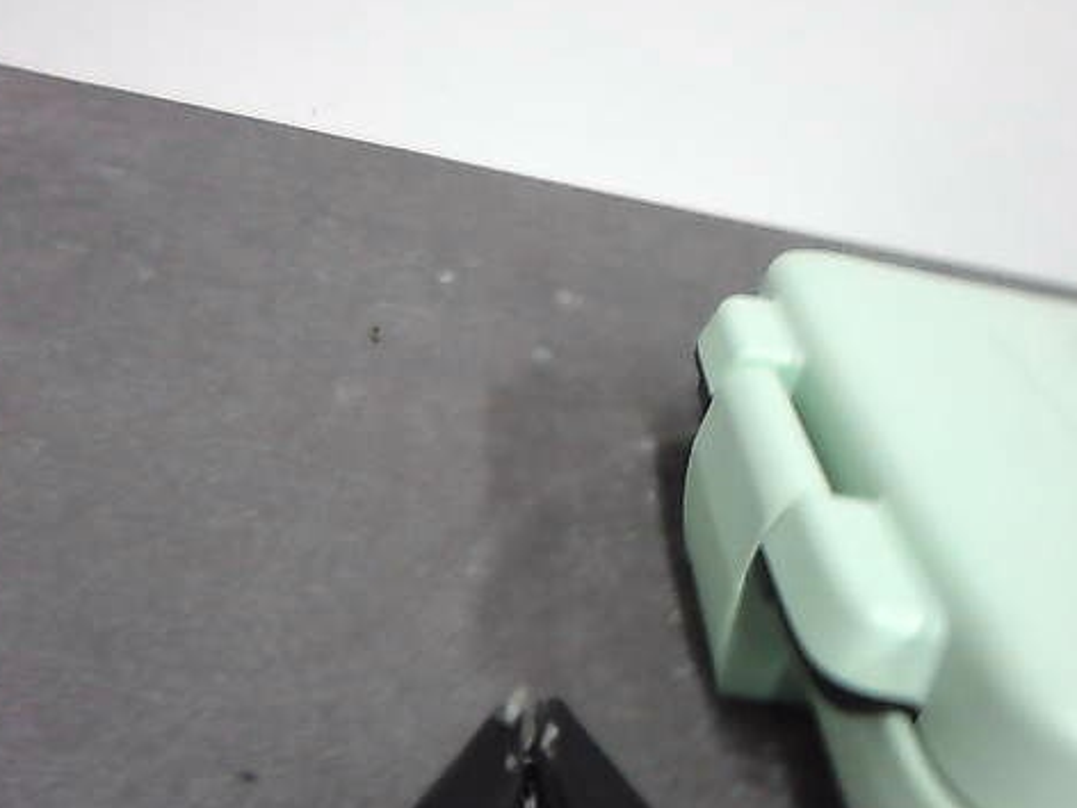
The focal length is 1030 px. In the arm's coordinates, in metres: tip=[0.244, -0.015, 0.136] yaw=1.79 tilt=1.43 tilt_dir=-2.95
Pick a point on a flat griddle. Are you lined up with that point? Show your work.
Flat griddle: pixel (1016, 624)
Where the gripper would land if lowered vertically: below the image
Offset right in the image ~ 0.112 m
Offset up in the image ~ 0.090 m
Image right, in the arm's axes = (cos(yaw), sin(yaw)) = (cos(1.79), sin(1.79)) = (-0.217, 0.976)
Image up, in the arm's axes = (-sin(yaw), cos(yaw)) = (-0.976, -0.217)
Move = offset right * image right + offset up * image up = 0.112 * (-0.217, 0.976) + 0.090 * (-0.976, -0.217) = (-0.112, 0.090) m
Goal = tip + move = (0.244, -0.015) + (-0.112, 0.090) = (0.132, 0.075) m
Distance to move = sqrt((-0.112)**2 + 0.090**2) = 0.144 m
Lined up (within 0.02 m)? 0.144 >= 0.02, so no
